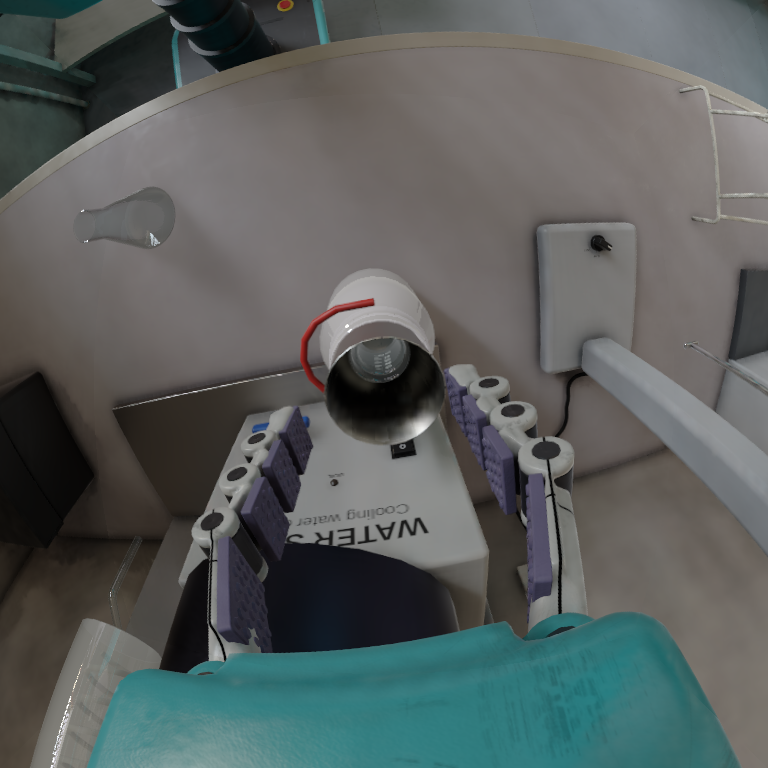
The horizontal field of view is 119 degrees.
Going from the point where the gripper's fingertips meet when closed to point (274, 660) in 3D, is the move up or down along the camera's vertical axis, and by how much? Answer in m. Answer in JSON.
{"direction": "down", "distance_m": 0.023}

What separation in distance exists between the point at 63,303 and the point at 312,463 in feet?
1.557

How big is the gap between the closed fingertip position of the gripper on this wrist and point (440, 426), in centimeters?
26.0

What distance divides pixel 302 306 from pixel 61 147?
1342mm

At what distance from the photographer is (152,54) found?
0.788m

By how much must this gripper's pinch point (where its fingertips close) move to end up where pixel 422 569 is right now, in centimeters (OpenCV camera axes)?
(3.1, 11.8, 9.7)

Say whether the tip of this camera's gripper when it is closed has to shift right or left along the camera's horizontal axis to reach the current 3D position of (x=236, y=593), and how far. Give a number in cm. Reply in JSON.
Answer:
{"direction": "left", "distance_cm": 3.0}

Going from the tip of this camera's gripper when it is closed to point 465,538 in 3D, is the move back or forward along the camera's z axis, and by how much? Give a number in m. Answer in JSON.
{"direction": "forward", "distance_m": 0.110}

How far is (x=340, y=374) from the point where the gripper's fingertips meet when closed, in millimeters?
174

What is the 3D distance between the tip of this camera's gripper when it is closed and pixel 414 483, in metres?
0.193

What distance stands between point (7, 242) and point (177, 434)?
46.6 centimetres

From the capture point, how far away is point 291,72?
1.051 ft

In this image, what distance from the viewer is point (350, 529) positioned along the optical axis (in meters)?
0.287

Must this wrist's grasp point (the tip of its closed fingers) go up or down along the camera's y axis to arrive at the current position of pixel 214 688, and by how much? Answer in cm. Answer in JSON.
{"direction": "down", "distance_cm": 2.4}

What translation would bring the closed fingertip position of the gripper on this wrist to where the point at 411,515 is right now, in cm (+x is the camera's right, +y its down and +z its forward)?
(2.6, 9.1, 14.2)

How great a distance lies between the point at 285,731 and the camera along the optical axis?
2.8 centimetres

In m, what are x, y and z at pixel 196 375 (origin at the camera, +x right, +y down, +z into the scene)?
(-0.270, -0.012, 0.486)

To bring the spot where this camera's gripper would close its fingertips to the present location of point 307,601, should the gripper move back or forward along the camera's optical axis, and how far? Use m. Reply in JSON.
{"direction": "forward", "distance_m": 0.033}

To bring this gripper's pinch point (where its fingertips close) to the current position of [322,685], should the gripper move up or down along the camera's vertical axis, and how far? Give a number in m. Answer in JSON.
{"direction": "down", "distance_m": 0.020}

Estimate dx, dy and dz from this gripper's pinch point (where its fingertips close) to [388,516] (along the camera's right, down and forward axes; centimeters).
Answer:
(0.7, 9.3, 14.5)
